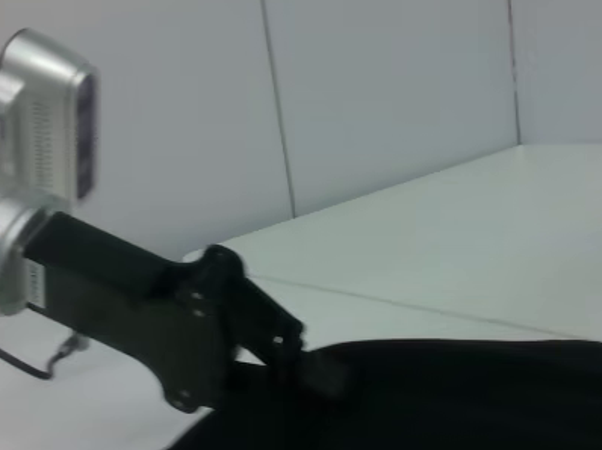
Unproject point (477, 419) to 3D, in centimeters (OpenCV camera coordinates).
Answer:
(8.7, 9.6, 45.0)

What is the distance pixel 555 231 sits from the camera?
0.825 metres

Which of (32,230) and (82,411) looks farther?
(82,411)

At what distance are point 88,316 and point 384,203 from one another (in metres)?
0.708

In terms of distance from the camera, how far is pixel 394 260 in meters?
0.815

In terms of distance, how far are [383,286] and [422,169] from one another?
48.1 centimetres

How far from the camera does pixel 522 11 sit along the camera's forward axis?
4.094 ft

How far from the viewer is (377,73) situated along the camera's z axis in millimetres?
1140

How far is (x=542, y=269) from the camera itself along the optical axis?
71.8 centimetres

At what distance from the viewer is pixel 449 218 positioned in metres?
0.946

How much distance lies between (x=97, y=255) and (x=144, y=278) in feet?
0.076

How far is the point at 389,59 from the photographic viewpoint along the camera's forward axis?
1.149 metres

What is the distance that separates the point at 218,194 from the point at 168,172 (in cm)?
6.6

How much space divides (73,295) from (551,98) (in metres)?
0.985

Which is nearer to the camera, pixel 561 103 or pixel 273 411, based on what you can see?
pixel 273 411

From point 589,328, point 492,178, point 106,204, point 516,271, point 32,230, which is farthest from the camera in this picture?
point 492,178

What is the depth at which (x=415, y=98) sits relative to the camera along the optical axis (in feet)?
3.876

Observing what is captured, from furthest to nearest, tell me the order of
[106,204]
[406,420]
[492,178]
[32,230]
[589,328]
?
[492,178] > [106,204] > [589,328] > [406,420] > [32,230]

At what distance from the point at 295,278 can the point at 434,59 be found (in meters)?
0.497

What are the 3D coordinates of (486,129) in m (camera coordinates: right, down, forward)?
(0.255, -0.132, 1.263)

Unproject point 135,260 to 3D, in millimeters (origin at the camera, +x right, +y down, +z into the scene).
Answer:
(-72, 15, 396)

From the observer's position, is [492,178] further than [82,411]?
Yes

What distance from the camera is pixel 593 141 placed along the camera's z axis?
122.5 cm
